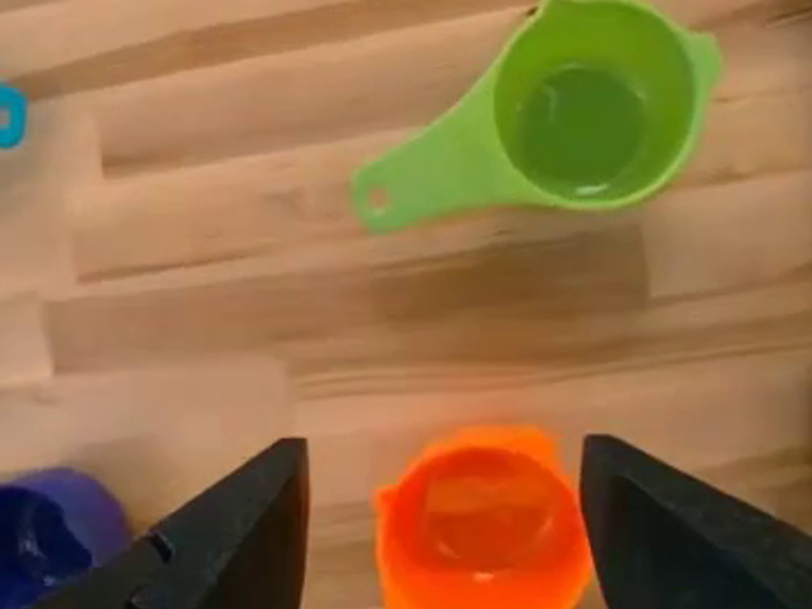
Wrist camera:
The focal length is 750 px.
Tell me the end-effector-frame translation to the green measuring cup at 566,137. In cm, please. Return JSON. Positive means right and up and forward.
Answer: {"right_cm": 7.0, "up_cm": 2.3, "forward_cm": 24.5}
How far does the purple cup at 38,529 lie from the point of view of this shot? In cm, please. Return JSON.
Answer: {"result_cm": 37.6}
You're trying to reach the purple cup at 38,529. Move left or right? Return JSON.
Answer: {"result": "left"}
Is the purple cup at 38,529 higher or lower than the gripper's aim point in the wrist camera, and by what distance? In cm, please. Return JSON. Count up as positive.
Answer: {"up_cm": -16.7}
